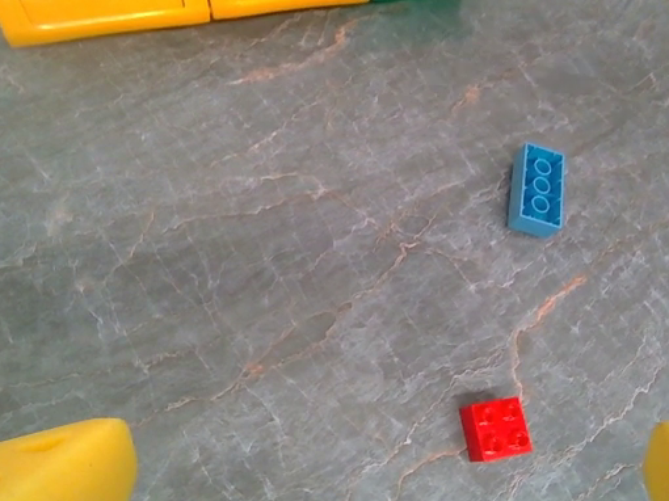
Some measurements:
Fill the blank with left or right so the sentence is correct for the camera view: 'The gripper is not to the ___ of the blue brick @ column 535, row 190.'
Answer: Right.
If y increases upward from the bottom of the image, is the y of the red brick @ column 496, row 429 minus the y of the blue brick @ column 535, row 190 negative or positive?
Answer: Negative.
